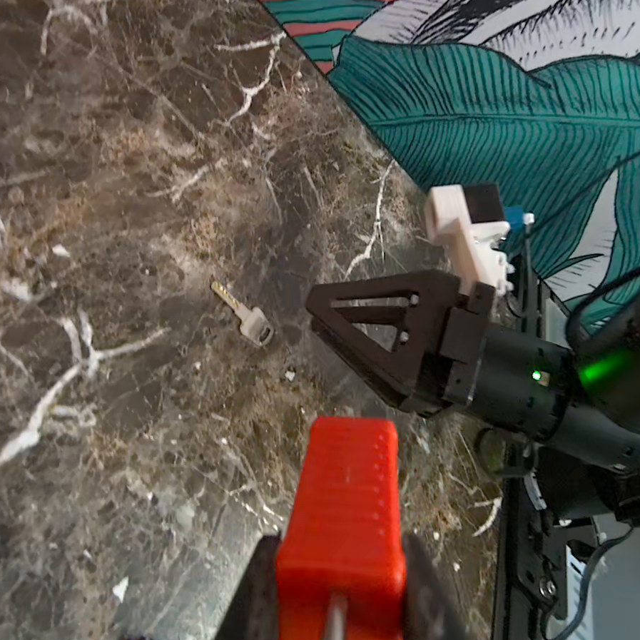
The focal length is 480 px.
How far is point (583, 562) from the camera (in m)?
0.468
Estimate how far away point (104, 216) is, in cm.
29.1
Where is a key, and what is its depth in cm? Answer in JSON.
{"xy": [258, 332], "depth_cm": 32.7}
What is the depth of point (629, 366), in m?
0.220
